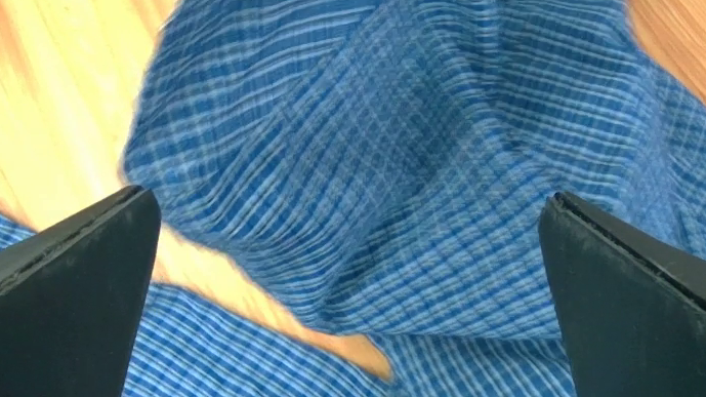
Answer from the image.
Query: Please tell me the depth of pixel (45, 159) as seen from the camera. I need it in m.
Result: 0.359
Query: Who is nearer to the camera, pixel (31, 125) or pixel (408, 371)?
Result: pixel (408, 371)
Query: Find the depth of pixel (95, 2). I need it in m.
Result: 0.375
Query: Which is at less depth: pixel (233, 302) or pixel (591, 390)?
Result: pixel (591, 390)
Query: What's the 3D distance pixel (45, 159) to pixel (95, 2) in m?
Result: 0.096
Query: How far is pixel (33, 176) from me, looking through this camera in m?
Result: 0.358
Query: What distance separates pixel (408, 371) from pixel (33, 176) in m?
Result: 0.224
